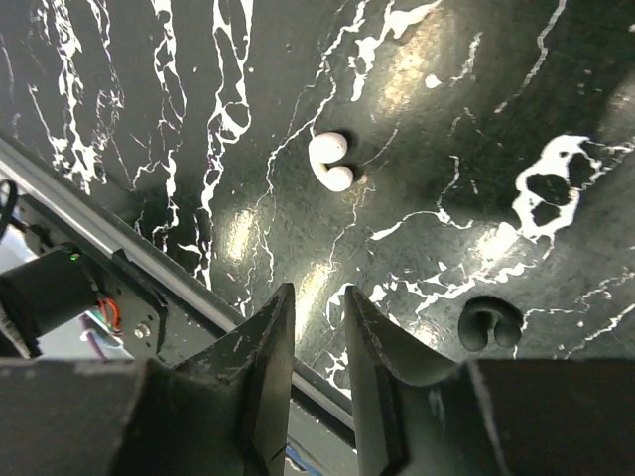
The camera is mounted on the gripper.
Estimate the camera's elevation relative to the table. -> The camera is at 168 mm.
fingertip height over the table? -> The drop is 62 mm.
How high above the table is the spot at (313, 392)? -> It's 0 mm up.
